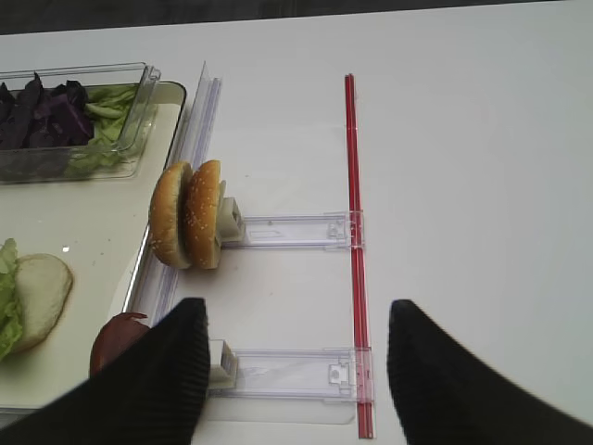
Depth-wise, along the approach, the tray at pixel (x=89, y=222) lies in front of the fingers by 0.308 m.
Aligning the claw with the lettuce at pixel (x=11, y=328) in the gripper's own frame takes 0.216 m left and 0.137 m down.
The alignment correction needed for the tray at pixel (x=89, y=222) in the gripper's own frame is 0.202 m left and 0.102 m down.
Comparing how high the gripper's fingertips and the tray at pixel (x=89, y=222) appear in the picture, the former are lower.
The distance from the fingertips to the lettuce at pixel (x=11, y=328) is 0.319 m.
